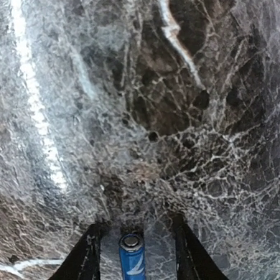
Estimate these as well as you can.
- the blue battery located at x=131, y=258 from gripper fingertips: 1.2 centimeters
